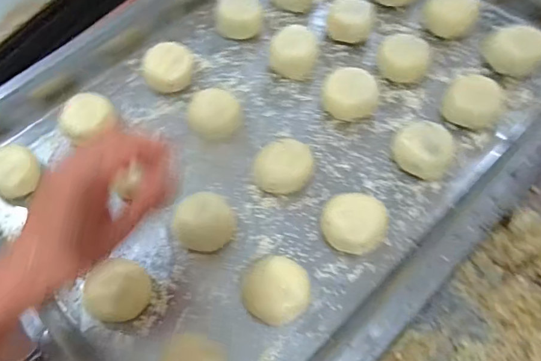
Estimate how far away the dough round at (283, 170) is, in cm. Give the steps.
Edge pixels: (252, 167), (314, 167)
Actual size ≈ 5.6 cm
Apparent size = 314 − 252 = 62 px
Focal length ≈ 430 px
Depth = focal length × actual size / apparent size = 430 × 5.6 / 62 = 38.8 cm
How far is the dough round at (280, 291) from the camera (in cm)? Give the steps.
Edge pixels: (276, 255), (276, 326)
Actual size ≈ 5.8 cm
Apparent size = 326 − 255 = 71 px
Depth = focal length × actual size / apparent size = 430 × 5.8 / 71 = 35.1 cm
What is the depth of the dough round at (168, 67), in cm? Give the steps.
Edge pixels: (141, 67), (195, 67)
Actual size ≈ 5.7 cm
Apparent size = 195 − 141 = 54 px
Depth = focal length × actual size / apparent size = 430 × 5.7 / 54 = 45.4 cm
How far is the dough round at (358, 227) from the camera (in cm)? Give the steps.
Edge pixels: (319, 224), (388, 224)
Actual size ≈ 5.9 cm
Apparent size = 388 − 319 = 69 px
Depth = focal length × actual size / apparent size = 430 × 5.9 / 69 = 36.8 cm
